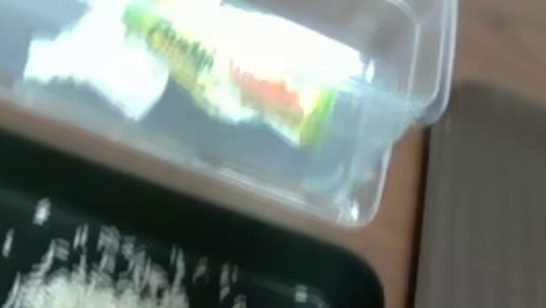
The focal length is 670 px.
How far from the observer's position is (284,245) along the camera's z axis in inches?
13.19

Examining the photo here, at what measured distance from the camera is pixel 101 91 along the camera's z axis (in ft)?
1.197

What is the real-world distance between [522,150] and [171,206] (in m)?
0.267

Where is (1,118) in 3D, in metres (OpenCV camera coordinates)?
(-0.145, -0.019, 0.362)

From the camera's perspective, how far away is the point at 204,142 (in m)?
0.373

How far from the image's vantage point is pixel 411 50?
0.388 m

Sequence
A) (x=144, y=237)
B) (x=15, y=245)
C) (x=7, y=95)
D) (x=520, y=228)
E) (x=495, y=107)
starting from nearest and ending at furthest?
1. (x=15, y=245)
2. (x=144, y=237)
3. (x=7, y=95)
4. (x=520, y=228)
5. (x=495, y=107)

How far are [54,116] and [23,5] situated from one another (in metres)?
0.064

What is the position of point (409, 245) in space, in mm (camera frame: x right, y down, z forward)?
(82, 54, 394)

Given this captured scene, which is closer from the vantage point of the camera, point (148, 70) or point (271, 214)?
point (148, 70)

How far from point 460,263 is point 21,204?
24.5cm

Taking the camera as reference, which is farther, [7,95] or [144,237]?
[7,95]

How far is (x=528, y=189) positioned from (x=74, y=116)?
0.294 meters

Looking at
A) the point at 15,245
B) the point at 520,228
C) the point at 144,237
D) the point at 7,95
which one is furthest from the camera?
the point at 520,228

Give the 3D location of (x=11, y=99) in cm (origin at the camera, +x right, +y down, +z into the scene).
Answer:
(-14.2, -2.9, 37.0)

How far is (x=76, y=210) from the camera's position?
338 millimetres

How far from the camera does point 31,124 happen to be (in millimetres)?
365

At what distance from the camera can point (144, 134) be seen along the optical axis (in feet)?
1.223

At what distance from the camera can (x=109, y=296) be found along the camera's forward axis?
1.048 ft

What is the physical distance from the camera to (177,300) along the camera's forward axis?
328 millimetres

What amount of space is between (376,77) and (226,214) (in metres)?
0.168

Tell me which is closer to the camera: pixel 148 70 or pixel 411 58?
pixel 148 70

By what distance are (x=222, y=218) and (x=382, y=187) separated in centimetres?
11.8
